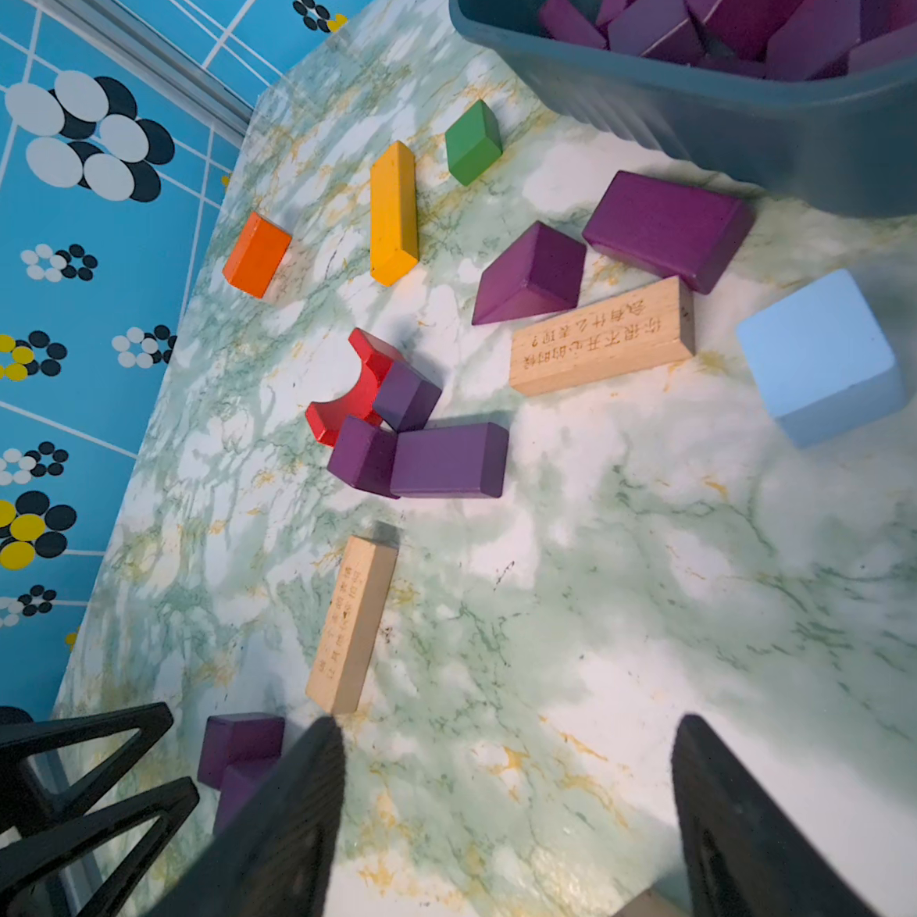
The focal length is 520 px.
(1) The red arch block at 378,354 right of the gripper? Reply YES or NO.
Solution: NO
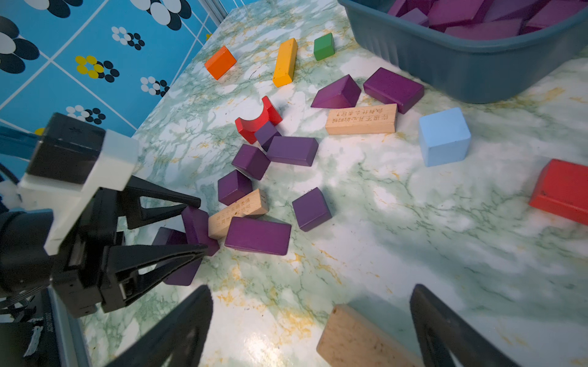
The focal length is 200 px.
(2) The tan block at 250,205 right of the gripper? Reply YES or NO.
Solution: NO
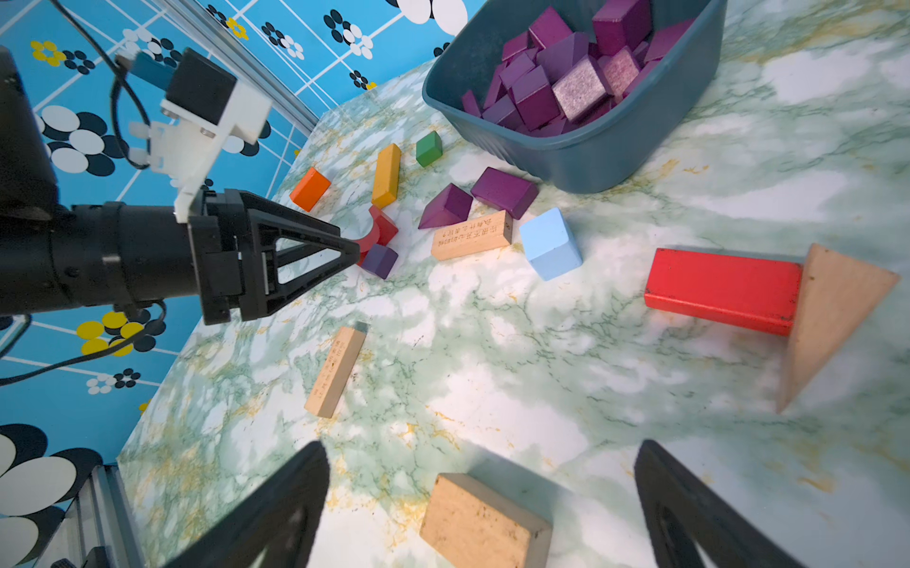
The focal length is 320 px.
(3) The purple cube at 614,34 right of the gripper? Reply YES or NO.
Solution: YES
